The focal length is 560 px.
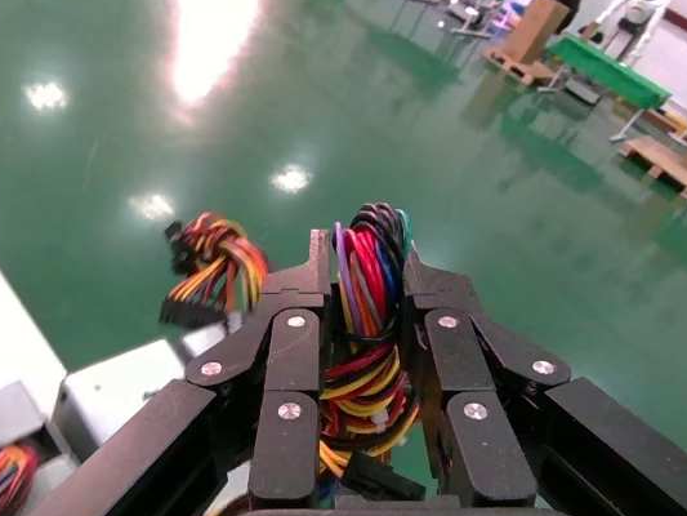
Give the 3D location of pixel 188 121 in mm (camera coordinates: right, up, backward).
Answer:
(-725, 637, -2594)

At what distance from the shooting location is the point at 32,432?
0.859 ft

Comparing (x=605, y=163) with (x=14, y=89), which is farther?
(x=605, y=163)

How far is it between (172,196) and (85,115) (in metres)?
0.552

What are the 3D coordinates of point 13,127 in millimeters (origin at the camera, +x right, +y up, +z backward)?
(-1235, 490, -2040)

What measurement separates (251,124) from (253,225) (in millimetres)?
806

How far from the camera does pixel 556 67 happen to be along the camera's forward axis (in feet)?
19.453

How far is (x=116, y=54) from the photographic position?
9.057 feet

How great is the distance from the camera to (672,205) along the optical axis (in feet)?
15.692

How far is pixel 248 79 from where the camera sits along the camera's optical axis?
10.480ft

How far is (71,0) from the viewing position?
115.88 inches

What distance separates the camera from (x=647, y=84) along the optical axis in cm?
495.4

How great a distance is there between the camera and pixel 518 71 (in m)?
5.872

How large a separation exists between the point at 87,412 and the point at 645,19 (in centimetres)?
653.1

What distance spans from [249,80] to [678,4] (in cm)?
500.3

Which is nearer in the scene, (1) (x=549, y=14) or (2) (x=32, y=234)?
(2) (x=32, y=234)

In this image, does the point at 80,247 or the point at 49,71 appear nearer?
the point at 80,247
